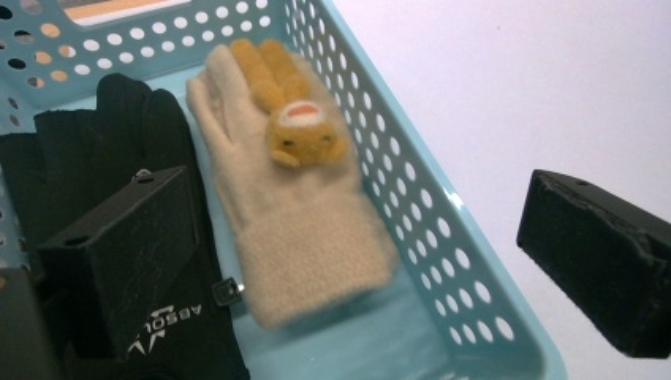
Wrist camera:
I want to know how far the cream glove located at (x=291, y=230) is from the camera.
17.2 centimetres
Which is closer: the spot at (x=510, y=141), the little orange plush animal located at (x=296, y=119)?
the little orange plush animal located at (x=296, y=119)
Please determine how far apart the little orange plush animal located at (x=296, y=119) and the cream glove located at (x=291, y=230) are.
5.6 centimetres
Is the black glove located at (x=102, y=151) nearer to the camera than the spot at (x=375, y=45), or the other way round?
the black glove located at (x=102, y=151)
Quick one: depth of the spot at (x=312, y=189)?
18.2 centimetres
